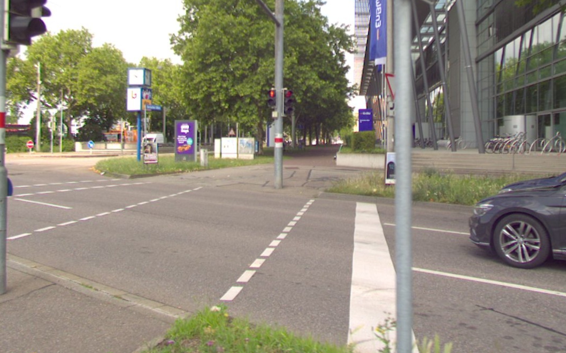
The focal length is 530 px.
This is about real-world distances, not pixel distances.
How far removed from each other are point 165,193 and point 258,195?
3029 mm

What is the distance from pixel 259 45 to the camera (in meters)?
39.1

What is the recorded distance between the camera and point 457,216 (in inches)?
468

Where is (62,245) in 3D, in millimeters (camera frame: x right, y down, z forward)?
(-3287, 998, 8332)

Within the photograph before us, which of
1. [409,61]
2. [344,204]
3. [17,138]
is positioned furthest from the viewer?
[17,138]

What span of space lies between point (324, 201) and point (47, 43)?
2930 inches

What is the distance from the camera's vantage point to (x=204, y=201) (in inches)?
585

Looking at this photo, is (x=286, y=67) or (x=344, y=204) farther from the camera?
(x=286, y=67)

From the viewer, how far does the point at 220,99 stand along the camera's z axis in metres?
38.7

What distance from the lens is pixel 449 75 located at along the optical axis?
13.1 metres

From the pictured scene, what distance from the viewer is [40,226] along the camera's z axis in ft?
34.4

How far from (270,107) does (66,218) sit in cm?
2754

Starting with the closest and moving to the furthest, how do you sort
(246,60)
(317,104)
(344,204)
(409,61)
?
1. (344,204)
2. (317,104)
3. (409,61)
4. (246,60)

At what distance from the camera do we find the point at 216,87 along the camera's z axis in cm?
3786

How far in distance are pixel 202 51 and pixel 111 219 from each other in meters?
37.4

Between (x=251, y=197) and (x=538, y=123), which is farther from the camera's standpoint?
(x=538, y=123)

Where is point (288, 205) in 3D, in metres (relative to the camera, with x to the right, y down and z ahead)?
(0.17, 0.73, 13.90)

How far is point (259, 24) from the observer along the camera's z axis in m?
37.0

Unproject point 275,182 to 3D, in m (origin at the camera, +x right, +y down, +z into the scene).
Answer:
(-0.27, 0.22, 20.19)

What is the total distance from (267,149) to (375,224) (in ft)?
86.1

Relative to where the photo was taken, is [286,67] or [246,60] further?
[246,60]

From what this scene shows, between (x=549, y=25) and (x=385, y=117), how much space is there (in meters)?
12.8

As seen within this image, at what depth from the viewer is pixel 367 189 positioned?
1716 cm
